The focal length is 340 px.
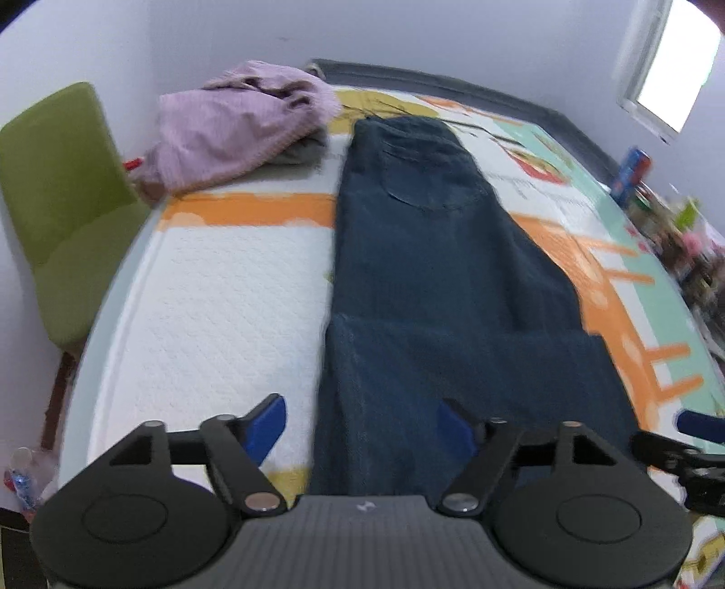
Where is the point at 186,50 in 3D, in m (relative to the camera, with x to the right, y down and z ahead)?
(-0.910, -1.335, 1.139)

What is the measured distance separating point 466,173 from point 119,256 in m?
0.855

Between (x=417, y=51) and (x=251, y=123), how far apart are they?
146.6 cm

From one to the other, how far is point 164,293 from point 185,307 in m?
0.033

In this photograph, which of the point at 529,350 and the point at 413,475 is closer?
the point at 413,475

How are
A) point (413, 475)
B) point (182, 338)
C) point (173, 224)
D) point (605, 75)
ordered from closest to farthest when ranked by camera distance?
point (413, 475) → point (182, 338) → point (173, 224) → point (605, 75)

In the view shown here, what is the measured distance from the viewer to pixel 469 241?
14.38 inches

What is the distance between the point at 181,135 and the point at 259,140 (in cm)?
12.0

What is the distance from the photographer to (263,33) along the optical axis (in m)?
1.163

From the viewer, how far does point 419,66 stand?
4.501ft

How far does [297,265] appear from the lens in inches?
13.01

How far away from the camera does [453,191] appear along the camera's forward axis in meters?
0.417

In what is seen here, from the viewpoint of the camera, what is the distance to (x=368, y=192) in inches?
15.44

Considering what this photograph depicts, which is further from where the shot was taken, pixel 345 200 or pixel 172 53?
pixel 172 53

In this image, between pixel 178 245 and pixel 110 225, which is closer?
pixel 178 245

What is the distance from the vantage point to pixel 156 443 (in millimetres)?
73

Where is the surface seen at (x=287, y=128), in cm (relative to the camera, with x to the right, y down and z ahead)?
(-10.1, -23.8, 37.9)

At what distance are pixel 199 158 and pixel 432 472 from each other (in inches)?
17.56

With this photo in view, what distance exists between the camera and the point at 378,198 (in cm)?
38.7

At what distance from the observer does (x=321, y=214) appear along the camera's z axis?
382mm

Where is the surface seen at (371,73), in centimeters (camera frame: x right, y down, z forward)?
(1.9, -120.0, 137.5)

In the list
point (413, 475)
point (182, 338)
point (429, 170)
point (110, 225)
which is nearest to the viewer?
point (413, 475)

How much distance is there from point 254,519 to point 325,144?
0.482 metres
